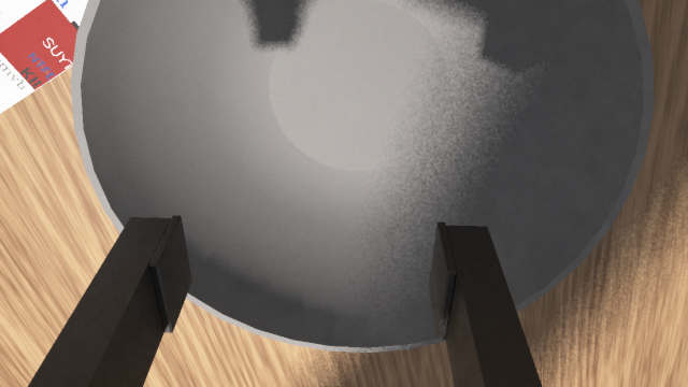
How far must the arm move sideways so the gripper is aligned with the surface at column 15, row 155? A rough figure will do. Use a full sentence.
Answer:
The lateral move that lines the hand up with the surface at column 15, row 155 is 15 cm to the left.
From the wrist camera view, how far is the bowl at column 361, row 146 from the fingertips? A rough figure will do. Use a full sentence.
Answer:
The bowl sits 10 cm from the gripper's fingertips.
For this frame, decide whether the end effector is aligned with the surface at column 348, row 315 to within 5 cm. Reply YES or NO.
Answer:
NO
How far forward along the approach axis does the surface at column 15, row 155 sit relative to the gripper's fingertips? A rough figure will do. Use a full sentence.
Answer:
The surface at column 15, row 155 lies ahead of the gripper tips, along the gripper axis, by 10 cm.
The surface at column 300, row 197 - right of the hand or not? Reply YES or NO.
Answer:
NO
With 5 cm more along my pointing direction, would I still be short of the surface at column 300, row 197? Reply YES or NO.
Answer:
YES
